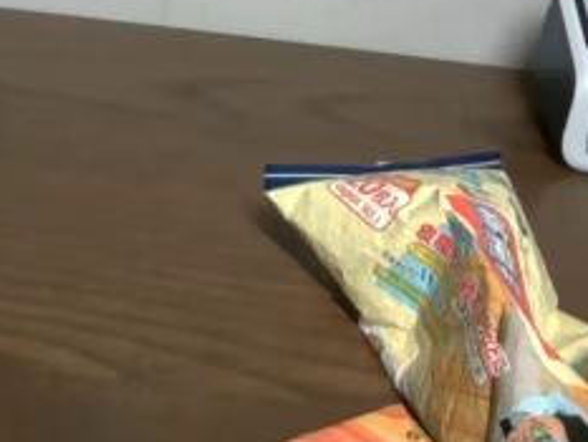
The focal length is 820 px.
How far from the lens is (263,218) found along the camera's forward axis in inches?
16.44

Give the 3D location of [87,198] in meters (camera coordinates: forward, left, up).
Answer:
(0.405, 0.105, 0.012)

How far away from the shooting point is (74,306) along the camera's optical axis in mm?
341

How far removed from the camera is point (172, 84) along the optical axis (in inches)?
20.53

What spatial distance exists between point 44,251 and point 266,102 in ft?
0.669

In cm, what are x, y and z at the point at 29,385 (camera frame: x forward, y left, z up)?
(30.3, 10.0, -6.2)

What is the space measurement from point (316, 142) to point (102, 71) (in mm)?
149

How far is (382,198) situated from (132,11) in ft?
1.043

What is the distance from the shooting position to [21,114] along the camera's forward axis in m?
0.461

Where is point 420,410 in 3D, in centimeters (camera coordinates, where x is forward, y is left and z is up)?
(31.3, -4.5, -6.9)

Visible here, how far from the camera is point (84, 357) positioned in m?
0.320

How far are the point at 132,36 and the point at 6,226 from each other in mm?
238

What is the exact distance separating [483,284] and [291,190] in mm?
100

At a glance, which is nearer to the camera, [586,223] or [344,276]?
[344,276]

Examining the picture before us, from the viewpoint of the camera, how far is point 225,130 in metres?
0.484

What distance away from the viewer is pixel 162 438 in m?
0.296

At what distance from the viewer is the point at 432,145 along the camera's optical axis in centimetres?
50.9

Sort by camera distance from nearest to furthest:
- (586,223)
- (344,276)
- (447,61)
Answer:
1. (344,276)
2. (586,223)
3. (447,61)

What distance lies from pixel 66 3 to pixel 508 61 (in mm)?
330

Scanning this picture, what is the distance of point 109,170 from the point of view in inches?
16.92

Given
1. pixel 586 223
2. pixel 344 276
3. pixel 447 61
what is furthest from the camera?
pixel 447 61

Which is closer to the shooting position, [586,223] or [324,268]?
[324,268]
